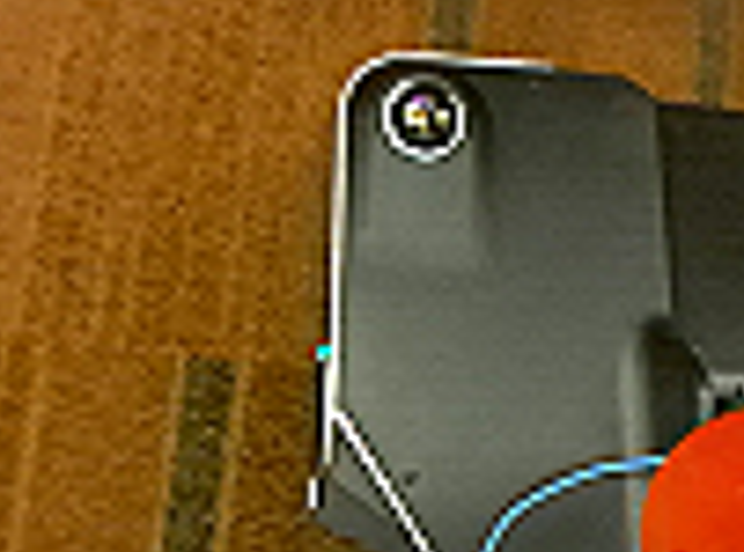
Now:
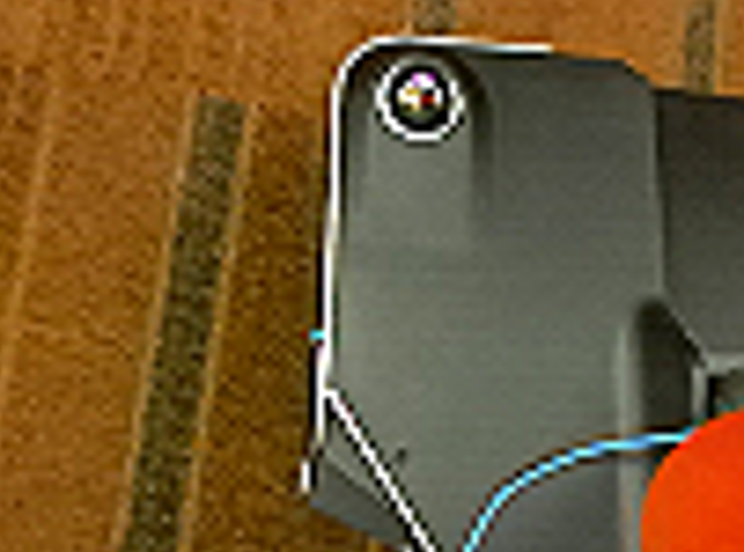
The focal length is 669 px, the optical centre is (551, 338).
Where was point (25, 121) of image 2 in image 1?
[10, 401]
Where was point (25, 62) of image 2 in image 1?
[9, 339]
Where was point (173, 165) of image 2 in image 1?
[163, 434]
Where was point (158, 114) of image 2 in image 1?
[147, 381]
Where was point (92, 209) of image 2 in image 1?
[80, 488]
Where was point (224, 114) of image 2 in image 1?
[216, 374]
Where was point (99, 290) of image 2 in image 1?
out of view
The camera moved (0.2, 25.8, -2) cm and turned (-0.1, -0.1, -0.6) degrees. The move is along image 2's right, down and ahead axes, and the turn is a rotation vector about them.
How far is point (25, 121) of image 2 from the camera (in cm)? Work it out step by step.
Same point in image 1: (10, 401)
Lens distortion: small
With the camera's turn undone = (10, 401) rotated by (0.1, 0.1, 0.6) degrees = (11, 394)
Parallax in y = 394 - 121 = 273 px
Pixels from centre = 394 - 338 = 56 px
Depth = (focal length * move down - pixels from centre * move ahead) / parallax = (669 * 25.8 - 56 * (-2)) / 273 = (17260.2 - (-112)) / 273 = 17372.2 / 273 = 63.6 cm
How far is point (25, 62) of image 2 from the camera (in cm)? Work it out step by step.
Same point in image 1: (9, 339)
Lens distortion: small
With the camera's turn undone = (9, 339) rotated by (0.1, 0.1, 0.6) degrees = (11, 332)
Parallax in y = 332 - 62 = 270 px
Pixels from centre = 332 - 338 = -6 px
Depth = (focal length * move down - pixels from centre * move ahead) / parallax = (669 * 25.8 - (-6) * (-2)) / 270 = (17260.2 - 12) / 270 = 17248.2 / 270 = 63.9 cm
